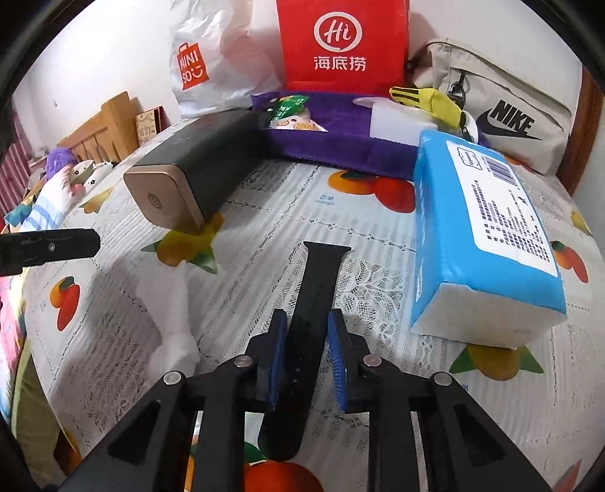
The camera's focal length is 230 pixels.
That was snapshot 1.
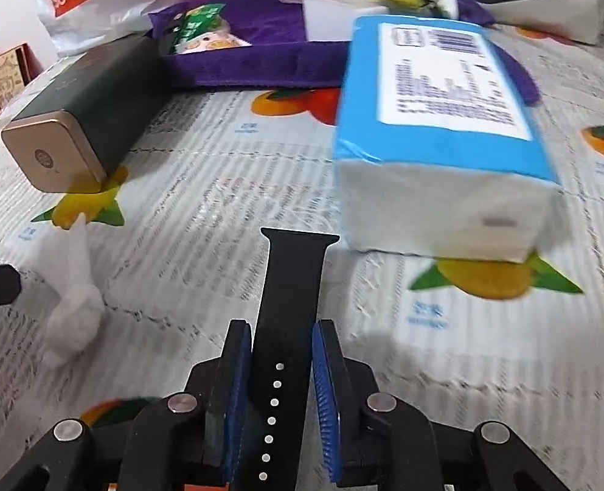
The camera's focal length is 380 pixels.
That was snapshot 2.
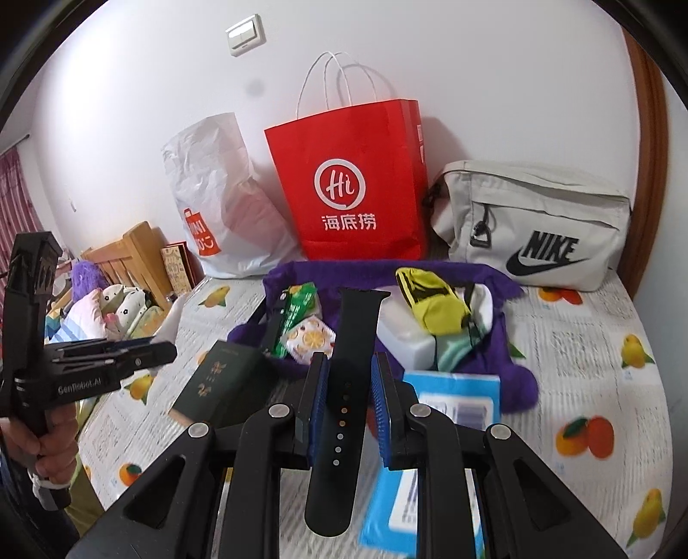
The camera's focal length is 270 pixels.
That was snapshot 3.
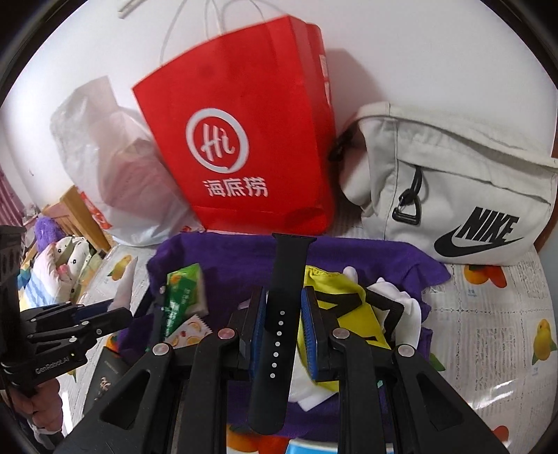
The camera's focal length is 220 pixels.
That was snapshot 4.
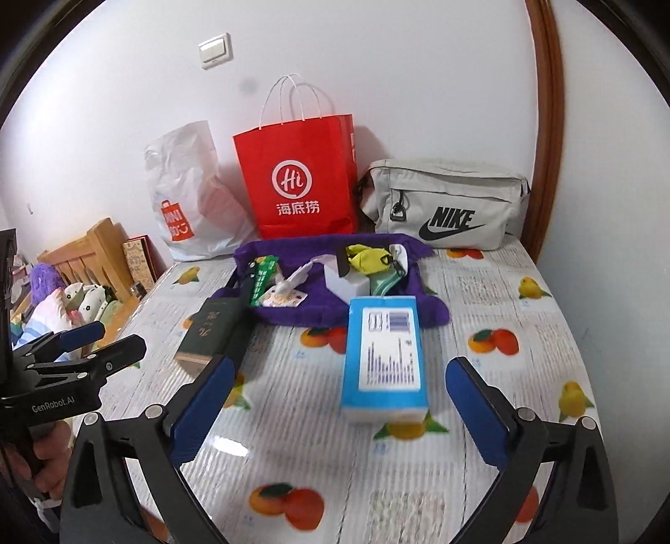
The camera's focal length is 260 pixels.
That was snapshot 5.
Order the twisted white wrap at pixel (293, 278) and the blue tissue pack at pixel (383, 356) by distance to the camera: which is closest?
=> the blue tissue pack
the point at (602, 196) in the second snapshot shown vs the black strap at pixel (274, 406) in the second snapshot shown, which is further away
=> the point at (602, 196) in the second snapshot shown
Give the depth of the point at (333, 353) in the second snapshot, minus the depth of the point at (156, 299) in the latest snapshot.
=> -0.389 m
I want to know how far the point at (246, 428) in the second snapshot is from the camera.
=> 0.106 m
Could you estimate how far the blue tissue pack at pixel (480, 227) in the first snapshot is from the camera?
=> 0.087 m
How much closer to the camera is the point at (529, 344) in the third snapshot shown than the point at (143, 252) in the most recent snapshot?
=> 0.483 m
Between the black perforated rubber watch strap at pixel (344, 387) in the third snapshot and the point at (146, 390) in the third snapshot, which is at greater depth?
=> the point at (146, 390) in the third snapshot
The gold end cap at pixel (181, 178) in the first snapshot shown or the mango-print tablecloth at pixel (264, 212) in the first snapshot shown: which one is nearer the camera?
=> the gold end cap
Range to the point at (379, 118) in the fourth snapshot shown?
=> 0.173 m
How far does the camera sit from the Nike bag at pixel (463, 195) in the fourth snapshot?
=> 0.159 m
